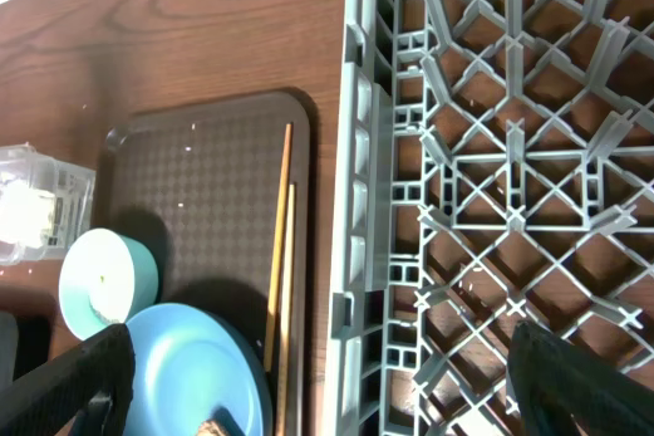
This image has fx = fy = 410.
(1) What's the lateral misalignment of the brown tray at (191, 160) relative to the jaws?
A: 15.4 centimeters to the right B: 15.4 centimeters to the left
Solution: B
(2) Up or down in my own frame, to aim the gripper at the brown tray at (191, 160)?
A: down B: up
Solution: A
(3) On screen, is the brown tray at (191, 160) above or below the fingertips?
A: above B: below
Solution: A
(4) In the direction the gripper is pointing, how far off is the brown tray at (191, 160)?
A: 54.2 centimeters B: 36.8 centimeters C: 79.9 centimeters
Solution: B
